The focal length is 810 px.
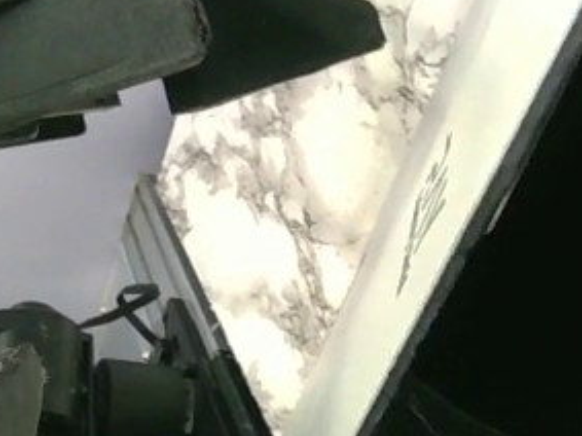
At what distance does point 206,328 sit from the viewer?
51.3cm

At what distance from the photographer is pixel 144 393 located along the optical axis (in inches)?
18.53

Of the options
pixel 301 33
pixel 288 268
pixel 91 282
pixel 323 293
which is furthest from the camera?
pixel 91 282

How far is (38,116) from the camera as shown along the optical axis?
0.163 meters

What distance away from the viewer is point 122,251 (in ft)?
2.439

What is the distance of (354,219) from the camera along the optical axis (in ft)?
1.228

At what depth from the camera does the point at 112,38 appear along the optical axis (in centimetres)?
15.3

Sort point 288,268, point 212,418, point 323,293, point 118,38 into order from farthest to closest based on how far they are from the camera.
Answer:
point 212,418
point 288,268
point 323,293
point 118,38

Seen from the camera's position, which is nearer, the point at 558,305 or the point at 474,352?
the point at 558,305

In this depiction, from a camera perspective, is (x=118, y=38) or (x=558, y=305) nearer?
(x=118, y=38)

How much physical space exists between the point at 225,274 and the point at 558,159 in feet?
0.936

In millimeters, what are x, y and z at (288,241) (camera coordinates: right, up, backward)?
(-2, -13, -433)

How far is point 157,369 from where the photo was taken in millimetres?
488

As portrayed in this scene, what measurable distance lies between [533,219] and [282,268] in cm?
19.2

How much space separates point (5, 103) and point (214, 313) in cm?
36.5

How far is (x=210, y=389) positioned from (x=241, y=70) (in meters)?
0.271

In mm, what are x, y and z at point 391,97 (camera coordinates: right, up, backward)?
(44, 53, -364)

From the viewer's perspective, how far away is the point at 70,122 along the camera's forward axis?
9.54 inches

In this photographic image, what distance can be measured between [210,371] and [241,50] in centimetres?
28.2

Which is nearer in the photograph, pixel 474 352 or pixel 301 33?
pixel 301 33

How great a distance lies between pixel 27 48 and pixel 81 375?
12.93 inches

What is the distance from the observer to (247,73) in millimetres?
249

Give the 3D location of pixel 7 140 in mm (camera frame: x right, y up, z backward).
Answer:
(-77, 21, -214)
